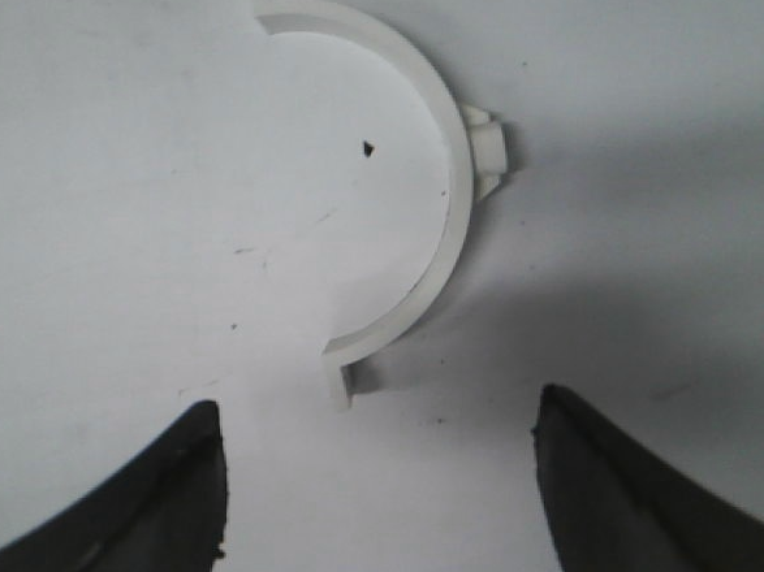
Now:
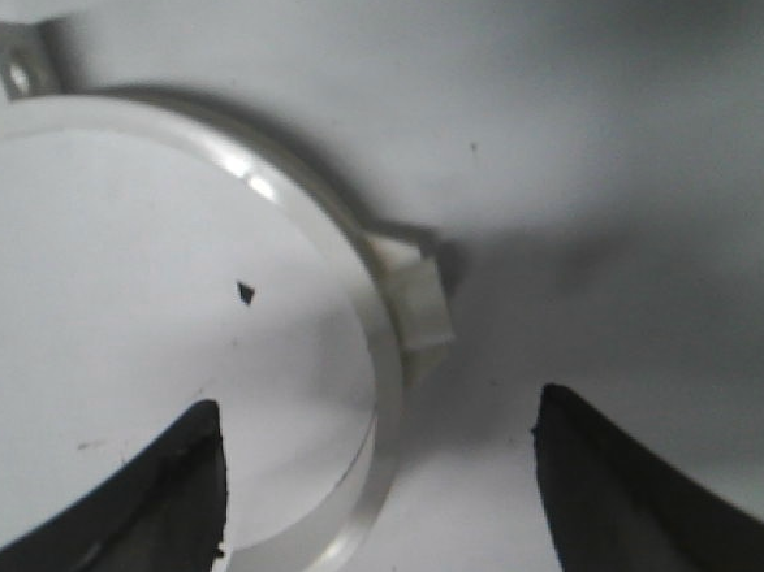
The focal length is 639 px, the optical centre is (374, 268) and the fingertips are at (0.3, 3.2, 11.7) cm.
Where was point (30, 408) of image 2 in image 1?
[209, 221]
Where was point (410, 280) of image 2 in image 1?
[485, 129]
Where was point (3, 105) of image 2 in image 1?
out of view
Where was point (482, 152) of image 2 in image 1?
[530, 68]
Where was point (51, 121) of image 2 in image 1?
[287, 10]
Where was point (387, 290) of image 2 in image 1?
[470, 133]
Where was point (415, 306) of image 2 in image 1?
[485, 144]
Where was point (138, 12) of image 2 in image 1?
out of view
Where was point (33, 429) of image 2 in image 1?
[207, 236]
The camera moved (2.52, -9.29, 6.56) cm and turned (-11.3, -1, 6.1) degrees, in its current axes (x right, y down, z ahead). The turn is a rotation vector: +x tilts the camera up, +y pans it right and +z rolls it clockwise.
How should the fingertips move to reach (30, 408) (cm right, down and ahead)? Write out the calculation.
Match in image 1: (209, 221)
Lens distortion: small
Corrected for the turn = (209, 221) rotated by (11.3, 1, -6.1) degrees = (205, 110)
Shift in y = 110 - 408 = -298 px
Pixels from centre = 110 - 268 = -158 px
Depth = (focal length * move down - pixels from centre * move ahead) / shift = (639 * (-9.29) - (-158) * 6.56) / (-298) = (-5936.31 - (-1036.48)) / (-298) = -4899.83 / (-298) = 16.4 cm
Right of the camera = (x - centre x) * depth / focal length = (30 - 374) * 16.4 / 639 = -8.8 cm
Down from the camera = (y - centre y) * depth / focal length = (408 - 268) * 16.4 / 639 = 3.6 cm
Offset = (right, down, depth) - fingertips = (-8.8, 3.6, 16.4) - (0.3, 3.2, 11.7) = (-9.1, 0.4, 4.7) cm
Is that point where the fingertips would close? no
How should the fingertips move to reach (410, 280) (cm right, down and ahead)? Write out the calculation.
Match in image 1: (485, 129)
Lens distortion: small
Corrected for the turn = (485, 129) rotated by (11.3, 1, -6.1) degrees = (481, -24)
Shift in y = -24 - 280 = -304 px
Pixels from centre = -24 - 268 = -292 px
Depth = (focal length * move down - pixels from centre * move ahead) / shift = (639 * (-9.29) - (-292) * 6.56) / (-304) = (-5936.31 - (-1915.52)) / (-304) = -4020.79 / (-304) = 13.2 cm
Right of the camera = (x - centre x) * depth / focal length = (410 - 374) * 13.2 / 639 = 0.7 cm
Down from the camera = (y - centre y) * depth / focal length = (280 - 268) * 13.2 / 639 = 0.2 cm
Offset = (right, down, depth) - fingertips = (0.7, 0.2, 13.2) - (0.3, 3.2, 11.7) = (0.4, -3.0, 1.5) cm
Is that point where the fingertips would close? no
